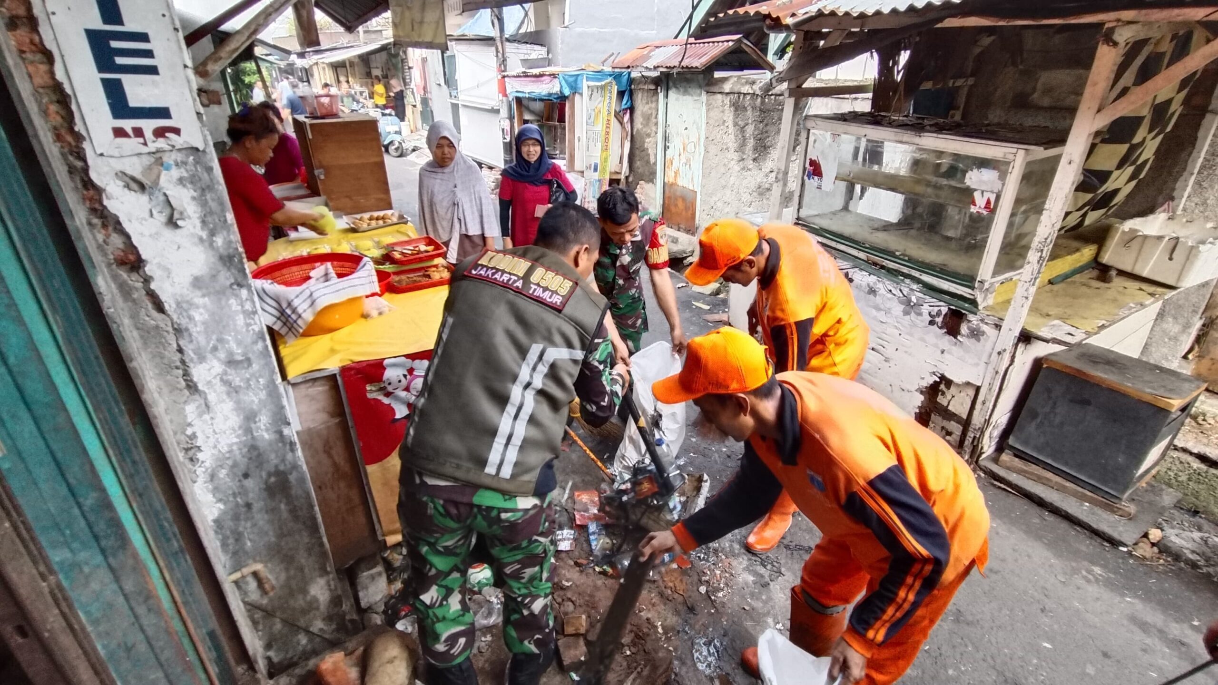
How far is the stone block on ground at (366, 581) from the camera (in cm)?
275.2
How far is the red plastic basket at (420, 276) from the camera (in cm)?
301.0
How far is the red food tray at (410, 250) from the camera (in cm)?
330.5
